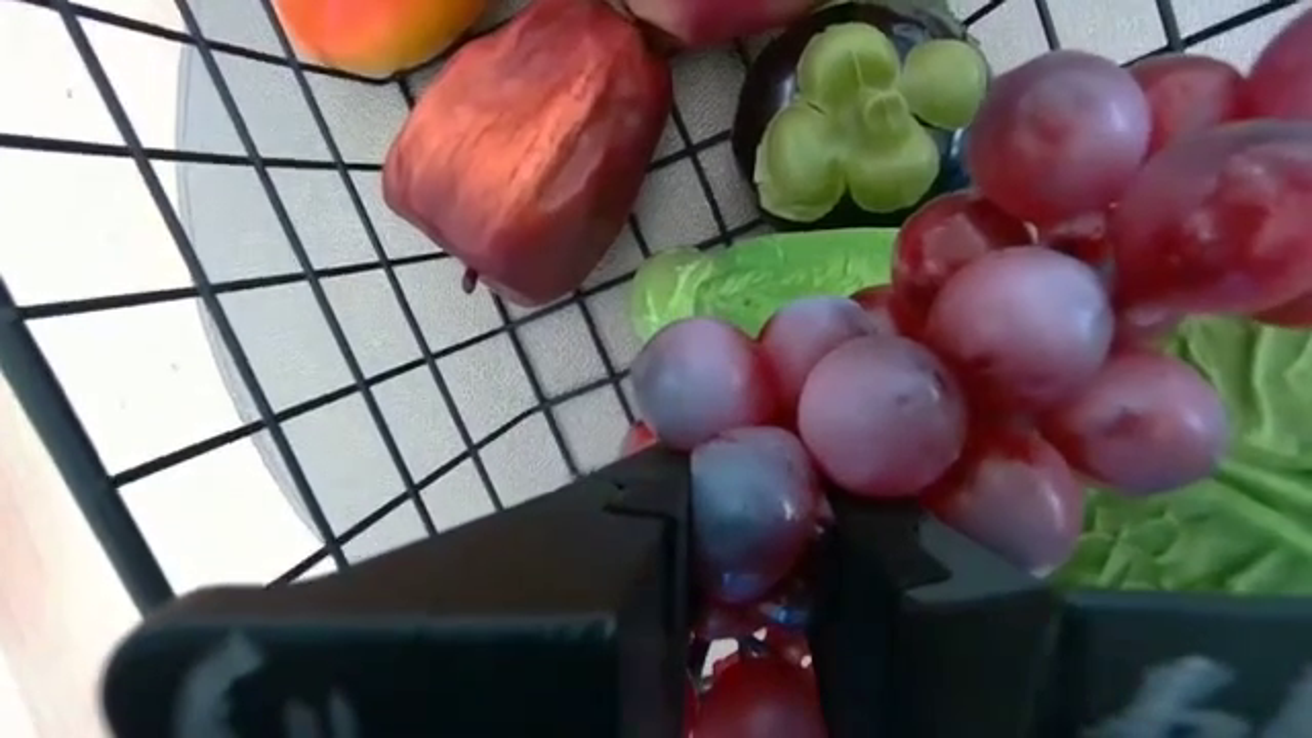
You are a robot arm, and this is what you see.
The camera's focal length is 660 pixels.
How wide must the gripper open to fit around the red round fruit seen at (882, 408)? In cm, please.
Around 1.7 cm.
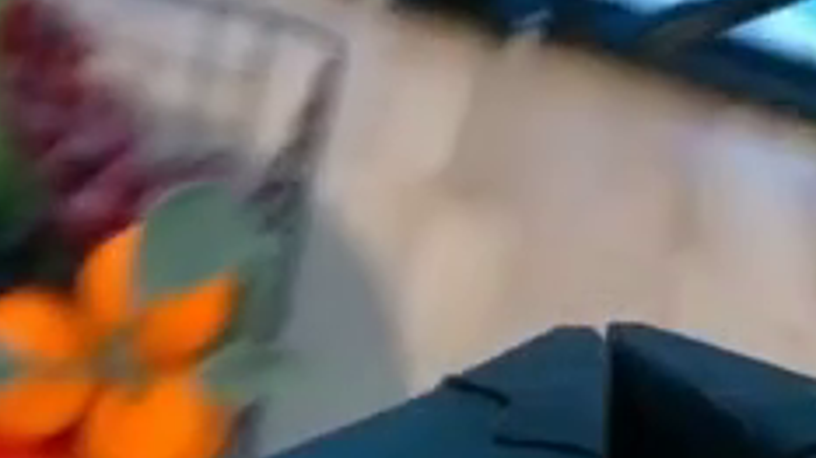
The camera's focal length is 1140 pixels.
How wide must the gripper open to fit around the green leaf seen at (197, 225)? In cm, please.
Around 3.8 cm.
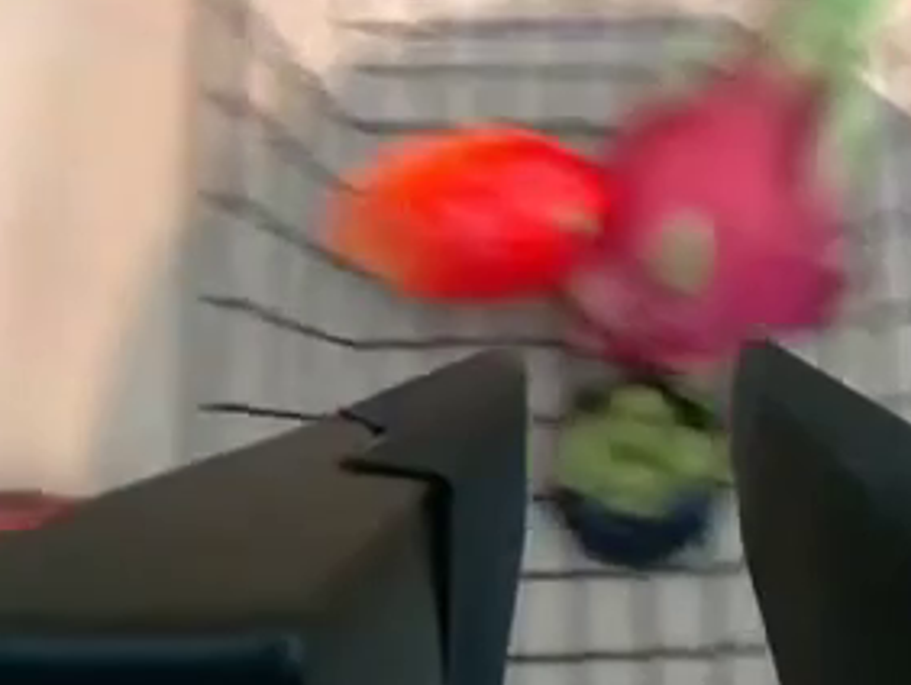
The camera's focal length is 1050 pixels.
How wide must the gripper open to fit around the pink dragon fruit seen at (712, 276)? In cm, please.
Around 7.0 cm.
